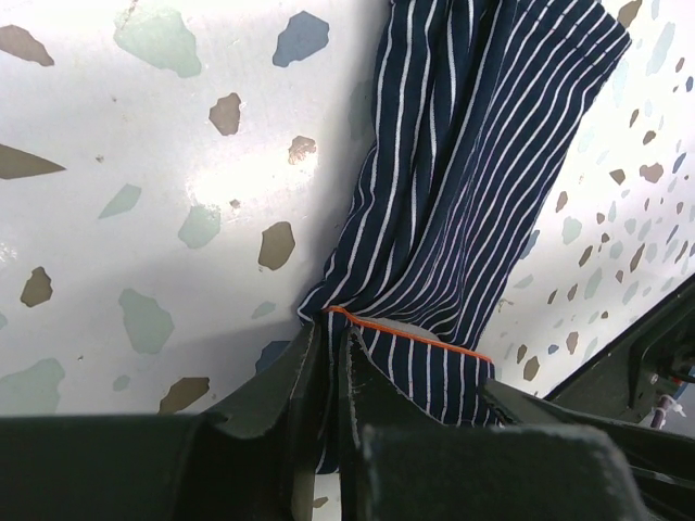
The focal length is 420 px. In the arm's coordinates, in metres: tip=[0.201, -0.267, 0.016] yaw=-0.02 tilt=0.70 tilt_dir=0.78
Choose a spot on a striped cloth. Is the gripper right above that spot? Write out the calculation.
Striped cloth: at (485, 84)
Going straight down, the gripper lands at: (331, 333)
Offset right in the picture ≈ 0.057 m
Offset up in the picture ≈ 0.082 m
Picture right, in the arm's axes = (cos(yaw), sin(yaw)) = (cos(-0.02), sin(-0.02)) = (1.000, -0.020)
Picture up, in the arm's axes = (-sin(yaw), cos(yaw)) = (0.020, 1.000)
Move = offset right × picture right + offset up × picture up = 0.057 × (1.000, -0.020) + 0.082 × (0.020, 1.000) = (0.059, 0.081) m
New position = tip + move = (0.201, -0.267) + (0.059, 0.081) = (0.260, -0.186) m
Distance to move = √(0.059² + 0.081²) = 0.100 m
Lined up (within 0.02 m)? 0.100 ≥ 0.02, so no
